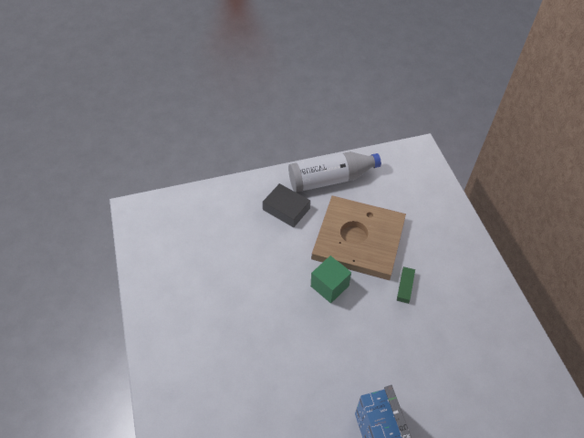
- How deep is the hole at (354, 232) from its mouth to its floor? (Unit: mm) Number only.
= 19
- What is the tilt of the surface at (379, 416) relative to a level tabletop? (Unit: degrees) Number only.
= 0
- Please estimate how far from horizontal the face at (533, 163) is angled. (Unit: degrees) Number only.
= 90
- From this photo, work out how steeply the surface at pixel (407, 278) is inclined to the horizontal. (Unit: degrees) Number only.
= 0
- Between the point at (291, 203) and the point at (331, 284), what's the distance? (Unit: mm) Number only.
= 208
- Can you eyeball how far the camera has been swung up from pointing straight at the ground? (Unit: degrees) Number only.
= 36
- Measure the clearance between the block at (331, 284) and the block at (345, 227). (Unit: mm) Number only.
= 11
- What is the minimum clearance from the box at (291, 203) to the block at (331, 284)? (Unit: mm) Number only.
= 116
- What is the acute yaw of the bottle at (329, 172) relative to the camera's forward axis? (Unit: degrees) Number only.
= 74
